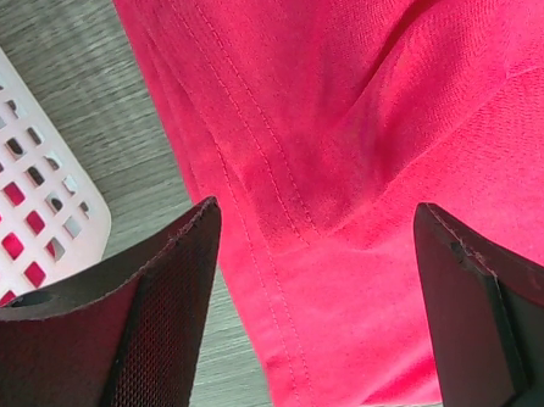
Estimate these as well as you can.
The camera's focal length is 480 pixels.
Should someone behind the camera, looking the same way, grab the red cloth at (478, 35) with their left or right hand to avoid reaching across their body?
right

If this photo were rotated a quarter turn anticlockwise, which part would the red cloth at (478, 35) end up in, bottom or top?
top

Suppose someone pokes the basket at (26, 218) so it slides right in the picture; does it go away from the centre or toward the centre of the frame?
toward the centre

